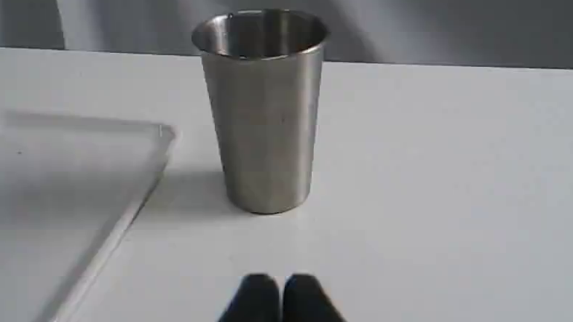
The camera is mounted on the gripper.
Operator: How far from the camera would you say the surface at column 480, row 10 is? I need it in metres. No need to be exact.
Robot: 1.17m
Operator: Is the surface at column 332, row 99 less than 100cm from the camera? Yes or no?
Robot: yes
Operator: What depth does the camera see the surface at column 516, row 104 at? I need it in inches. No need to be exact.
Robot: 24in
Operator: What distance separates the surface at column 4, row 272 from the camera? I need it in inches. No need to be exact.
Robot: 16in
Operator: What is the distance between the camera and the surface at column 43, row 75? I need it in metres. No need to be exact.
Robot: 0.67m
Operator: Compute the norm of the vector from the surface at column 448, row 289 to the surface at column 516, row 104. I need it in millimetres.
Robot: 278mm
